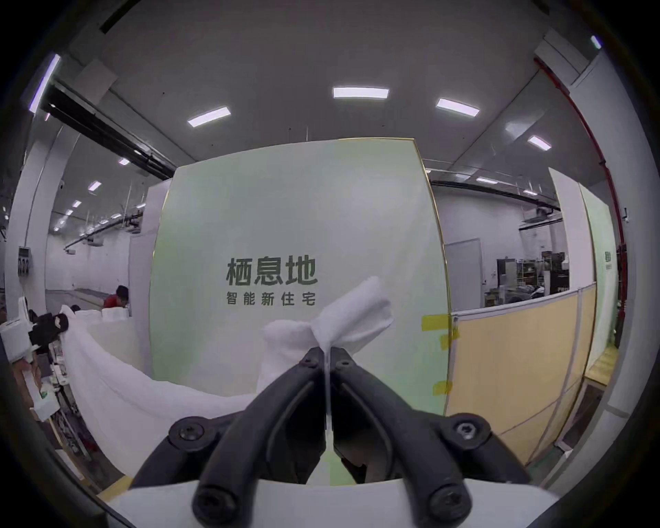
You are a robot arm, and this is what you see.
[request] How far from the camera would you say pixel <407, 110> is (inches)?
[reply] Roughly 133.8in.
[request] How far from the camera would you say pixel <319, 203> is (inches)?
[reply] Roughly 25.2in.
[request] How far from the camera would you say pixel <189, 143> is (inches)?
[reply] Roughly 155.8in.
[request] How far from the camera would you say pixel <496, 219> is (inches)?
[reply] Roughly 172.5in.
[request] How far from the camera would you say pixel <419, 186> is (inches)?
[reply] Roughly 25.2in.
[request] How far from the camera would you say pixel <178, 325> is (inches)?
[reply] Roughly 22.3in.
